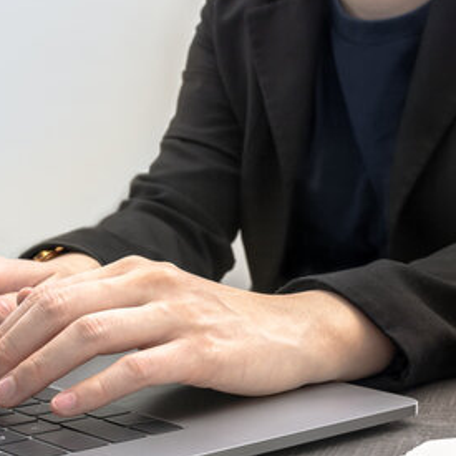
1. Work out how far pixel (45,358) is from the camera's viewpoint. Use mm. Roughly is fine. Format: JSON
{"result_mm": 543}
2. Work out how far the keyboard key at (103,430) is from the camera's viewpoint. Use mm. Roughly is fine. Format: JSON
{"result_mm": 538}
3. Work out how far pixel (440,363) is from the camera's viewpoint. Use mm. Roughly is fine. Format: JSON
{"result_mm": 650}
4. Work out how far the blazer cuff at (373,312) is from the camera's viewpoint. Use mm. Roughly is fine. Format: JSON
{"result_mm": 643}
